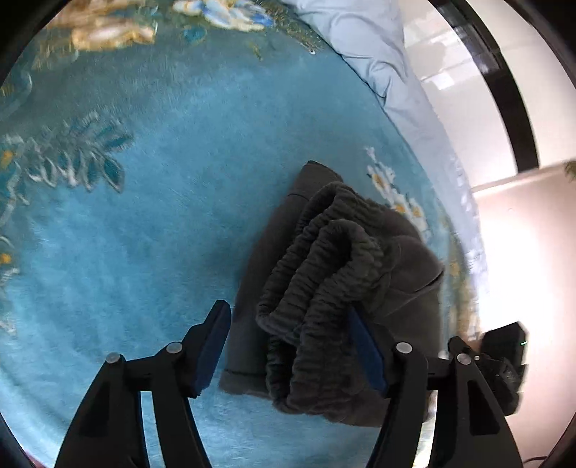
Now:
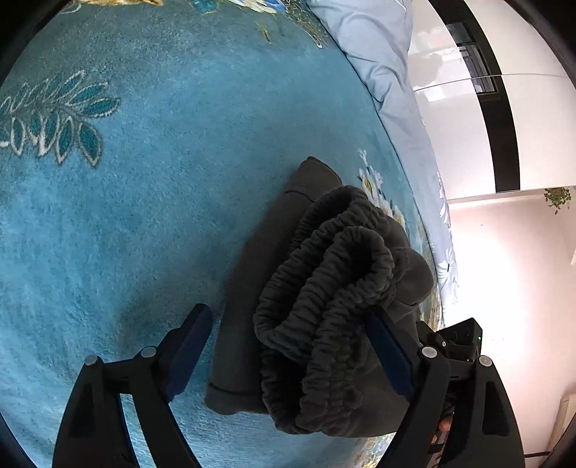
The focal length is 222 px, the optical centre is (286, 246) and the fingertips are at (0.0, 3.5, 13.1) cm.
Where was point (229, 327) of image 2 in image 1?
[240, 317]
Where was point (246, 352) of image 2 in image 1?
[256, 336]
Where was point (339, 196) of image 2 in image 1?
[329, 193]
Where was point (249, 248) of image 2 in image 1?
[256, 247]
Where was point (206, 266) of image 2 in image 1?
[219, 265]
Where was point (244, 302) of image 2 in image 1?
[253, 295]
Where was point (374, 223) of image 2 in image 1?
[365, 214]
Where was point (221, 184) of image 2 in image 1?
[227, 195]
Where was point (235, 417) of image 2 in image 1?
[250, 403]
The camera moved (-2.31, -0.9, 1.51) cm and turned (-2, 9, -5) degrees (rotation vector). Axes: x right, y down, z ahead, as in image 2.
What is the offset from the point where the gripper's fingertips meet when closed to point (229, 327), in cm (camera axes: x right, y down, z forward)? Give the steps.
Match in image 1: (240, 317)
Lens distortion: small
Corrected for the turn = (240, 317) rotated by (2, -9, 5) degrees = (197, 306)
Disparity in x = 197 - 229 = -32 px
Pixels from centre = 197 - 286 = -89 px
Depth = (focal length * move right - pixels from centre * move ahead) / disparity = (222 * (-2.31) - (-89) * 1.51) / (-32) = (-512.82 - (-134.39)) / (-32) = -378.43 / (-32) = 11.8 cm
Right of the camera ≈ -3.3 cm
Down from the camera ≈ 4.7 cm
Offset = (right, down, depth) - fingertips = (-3.3, 4.7, 11.8) - (0.0, 3.5, 13.1) = (-3.3, 1.2, -1.3) cm
Would closing now pinch that exact spot? maybe
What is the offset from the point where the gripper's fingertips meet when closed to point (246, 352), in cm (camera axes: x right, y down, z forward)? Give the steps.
Match in image 1: (256, 336)
Lens distortion: small
Corrected for the turn = (256, 336) rotated by (2, -9, 5) degrees = (212, 326)
Disparity in x = 212 - 246 = -34 px
Pixels from centre = 212 - 286 = -74 px
Depth = (focal length * move right - pixels from centre * move ahead) / disparity = (222 * (-2.31) - (-74) * 1.51) / (-34) = (-512.82 - (-111.74)) / (-34) = -401.08 / (-34) = 11.8 cm
Right of the camera ≈ -2.4 cm
Down from the camera ≈ 6.2 cm
Offset = (right, down, depth) - fingertips = (-2.4, 6.2, 11.8) - (0.0, 3.5, 13.1) = (-2.4, 2.7, -1.3) cm
Would closing now pinch that exact spot? no
